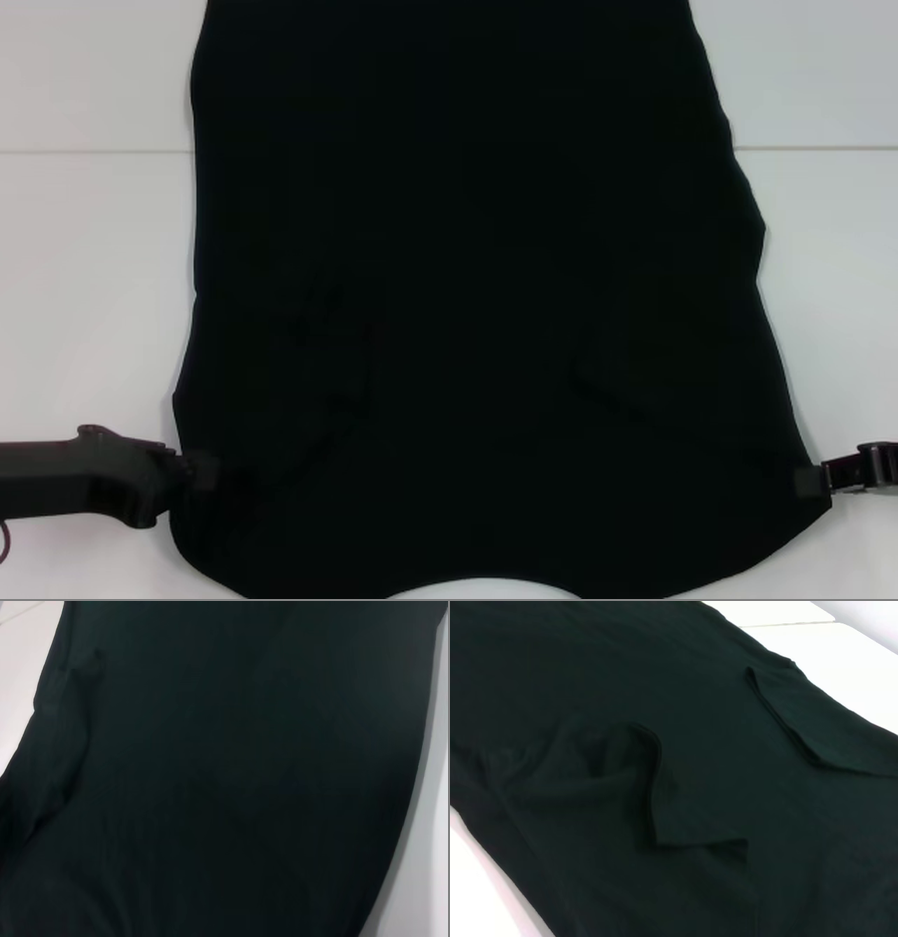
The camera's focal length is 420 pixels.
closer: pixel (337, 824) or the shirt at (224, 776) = Pixel (337, 824).
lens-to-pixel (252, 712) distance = 29.7cm.
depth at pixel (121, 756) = 37.7cm.
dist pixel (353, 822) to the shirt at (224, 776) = 9.8cm.
